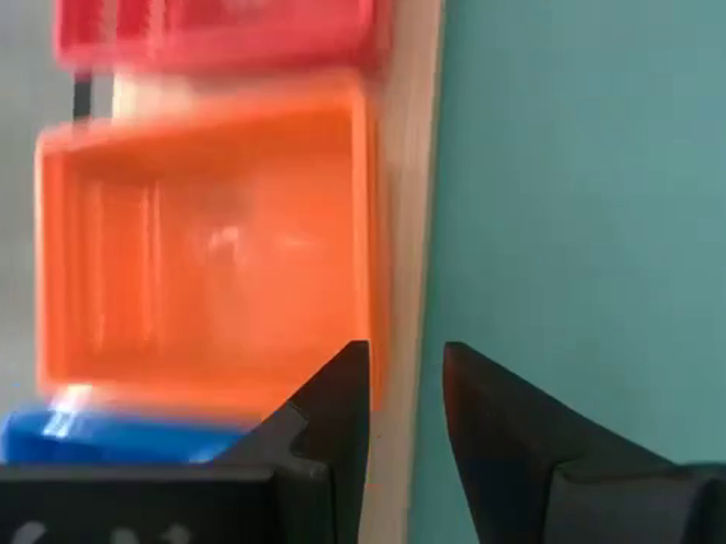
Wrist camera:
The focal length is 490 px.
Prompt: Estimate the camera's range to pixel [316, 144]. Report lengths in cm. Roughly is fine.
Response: around 23cm

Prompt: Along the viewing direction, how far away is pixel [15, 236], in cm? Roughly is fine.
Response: around 153cm

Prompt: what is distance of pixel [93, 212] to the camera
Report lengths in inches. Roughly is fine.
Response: around 10in

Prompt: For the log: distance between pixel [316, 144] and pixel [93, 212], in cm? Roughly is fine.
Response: around 13cm

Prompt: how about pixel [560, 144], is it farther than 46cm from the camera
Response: no

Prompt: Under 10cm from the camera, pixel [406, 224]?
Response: no

